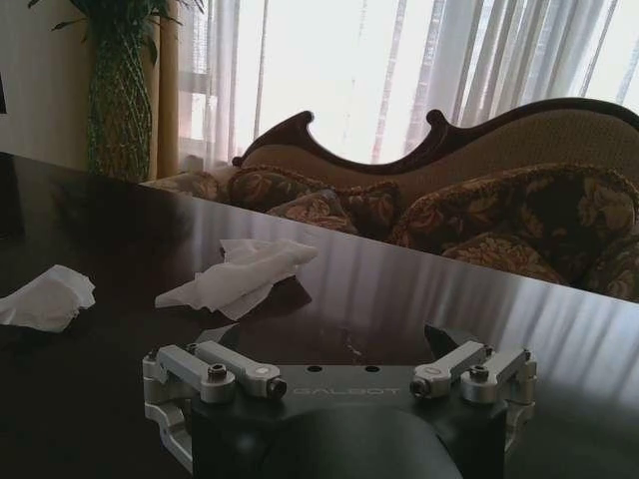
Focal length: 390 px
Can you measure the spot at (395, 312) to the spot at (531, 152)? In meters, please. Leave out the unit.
1.34

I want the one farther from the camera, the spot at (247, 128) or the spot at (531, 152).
spot at (247, 128)

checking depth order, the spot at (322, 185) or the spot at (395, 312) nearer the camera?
spot at (395, 312)

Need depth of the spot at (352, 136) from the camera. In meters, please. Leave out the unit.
2.27

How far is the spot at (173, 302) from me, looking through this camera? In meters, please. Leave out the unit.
0.29

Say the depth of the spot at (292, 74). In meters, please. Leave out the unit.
2.28

